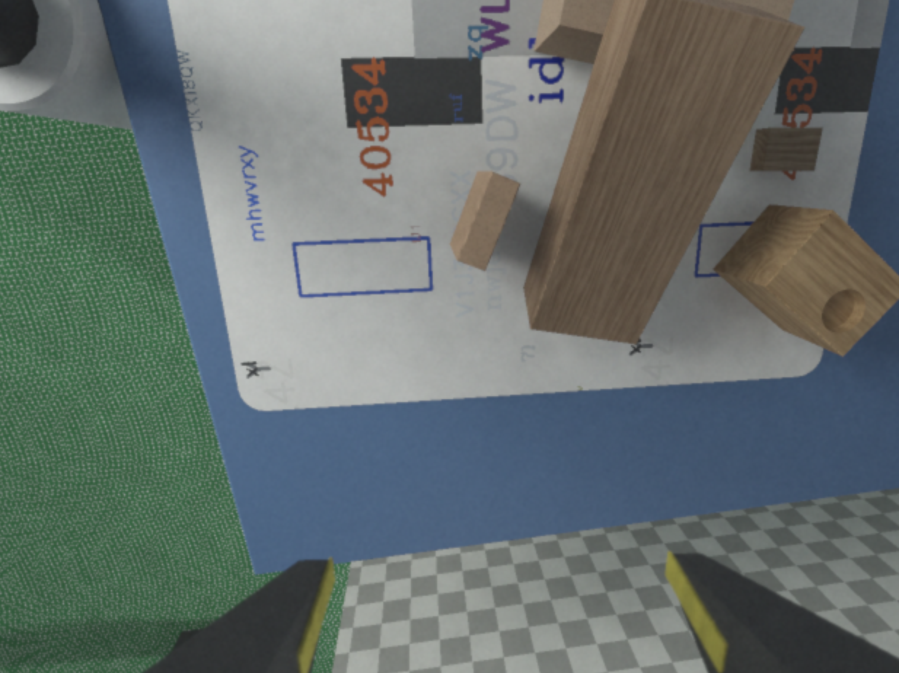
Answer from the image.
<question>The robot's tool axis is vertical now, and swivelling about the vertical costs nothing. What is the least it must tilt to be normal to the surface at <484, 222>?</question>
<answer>0 degrees</answer>
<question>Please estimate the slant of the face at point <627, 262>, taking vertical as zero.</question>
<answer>67 degrees</answer>
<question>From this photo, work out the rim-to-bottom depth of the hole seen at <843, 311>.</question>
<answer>0.8 cm</answer>
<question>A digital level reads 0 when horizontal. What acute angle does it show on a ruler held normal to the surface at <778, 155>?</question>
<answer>90 degrees</answer>
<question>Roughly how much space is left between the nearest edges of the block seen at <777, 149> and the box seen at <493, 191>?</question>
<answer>15.6 cm</answer>
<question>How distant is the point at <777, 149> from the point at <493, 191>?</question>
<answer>18.5 cm</answer>
